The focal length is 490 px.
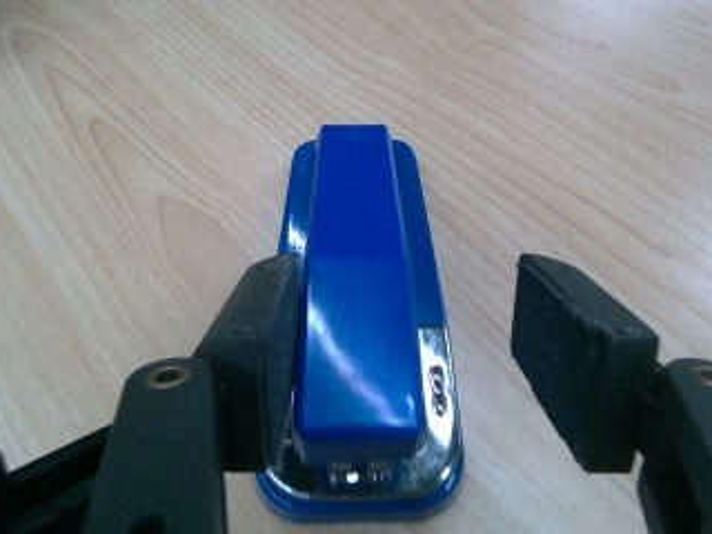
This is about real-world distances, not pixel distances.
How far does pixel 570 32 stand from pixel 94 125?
0.787ft

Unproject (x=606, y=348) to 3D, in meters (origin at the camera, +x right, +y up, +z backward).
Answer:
(0.037, -0.012, -0.070)

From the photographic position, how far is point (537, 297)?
0.089 m

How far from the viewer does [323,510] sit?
0.408 feet

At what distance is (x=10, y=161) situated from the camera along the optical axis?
0.202 m

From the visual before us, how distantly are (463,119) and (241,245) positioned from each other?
0.114m

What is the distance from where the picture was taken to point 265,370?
0.233ft

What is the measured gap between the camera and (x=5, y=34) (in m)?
0.249

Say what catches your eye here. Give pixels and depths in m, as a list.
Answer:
- stapler (361, 301): 0.109 m

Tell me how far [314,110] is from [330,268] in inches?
5.51

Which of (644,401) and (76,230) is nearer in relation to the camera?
(644,401)

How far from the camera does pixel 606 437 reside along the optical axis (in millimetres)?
73

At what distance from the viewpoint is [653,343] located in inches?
2.70

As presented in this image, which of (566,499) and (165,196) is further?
(165,196)

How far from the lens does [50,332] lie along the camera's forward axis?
0.161 metres

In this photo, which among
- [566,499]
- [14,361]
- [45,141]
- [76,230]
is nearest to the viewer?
[566,499]

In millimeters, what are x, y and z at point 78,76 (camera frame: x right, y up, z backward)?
(-130, 90, -231)

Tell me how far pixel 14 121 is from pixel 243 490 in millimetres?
190
